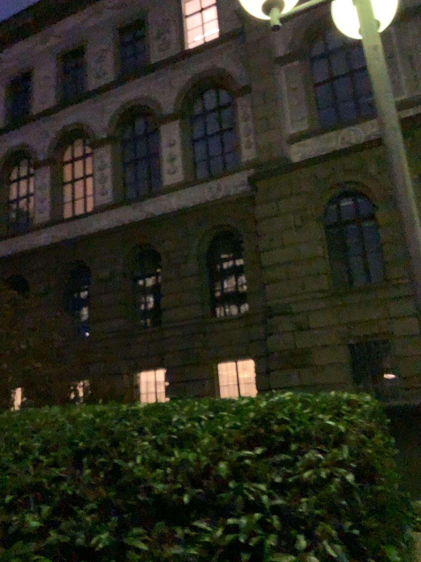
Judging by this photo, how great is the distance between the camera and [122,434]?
2.17 meters

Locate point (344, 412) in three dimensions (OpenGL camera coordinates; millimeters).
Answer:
(624, -637, -2180)

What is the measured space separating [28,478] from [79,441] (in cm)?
29

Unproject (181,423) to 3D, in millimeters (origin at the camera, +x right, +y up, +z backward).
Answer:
(-129, -697, -2211)

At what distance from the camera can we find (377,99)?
284 cm

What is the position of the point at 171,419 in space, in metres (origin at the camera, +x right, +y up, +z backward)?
(-0.19, -0.70, -2.29)

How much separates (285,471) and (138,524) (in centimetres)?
55

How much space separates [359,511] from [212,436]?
65 cm

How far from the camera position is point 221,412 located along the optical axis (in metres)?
2.27

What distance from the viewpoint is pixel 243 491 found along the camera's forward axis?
156 centimetres

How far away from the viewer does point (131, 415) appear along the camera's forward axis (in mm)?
2455

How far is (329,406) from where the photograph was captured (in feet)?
7.52

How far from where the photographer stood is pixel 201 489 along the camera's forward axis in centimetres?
174

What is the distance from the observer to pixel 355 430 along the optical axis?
78.0 inches

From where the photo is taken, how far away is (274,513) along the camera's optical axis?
5.04ft
